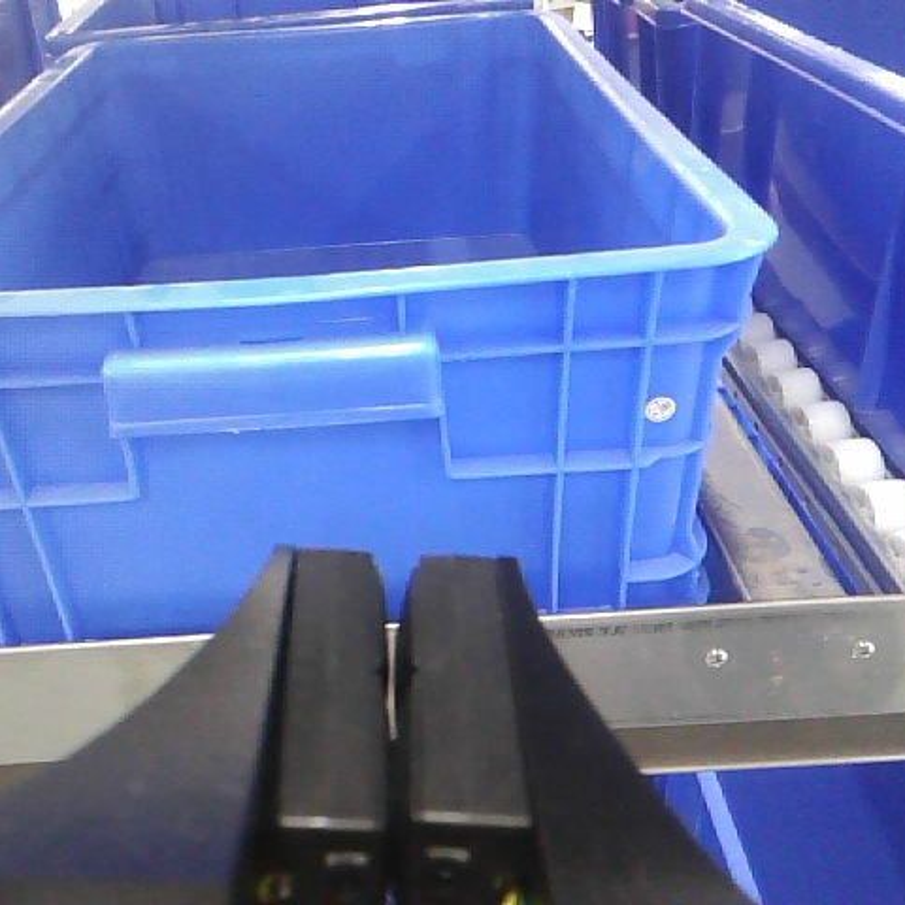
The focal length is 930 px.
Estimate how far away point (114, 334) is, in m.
0.28
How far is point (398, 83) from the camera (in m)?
0.64
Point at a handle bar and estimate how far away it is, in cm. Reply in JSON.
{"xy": [274, 387], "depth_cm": 28.7}
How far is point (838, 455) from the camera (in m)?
0.47
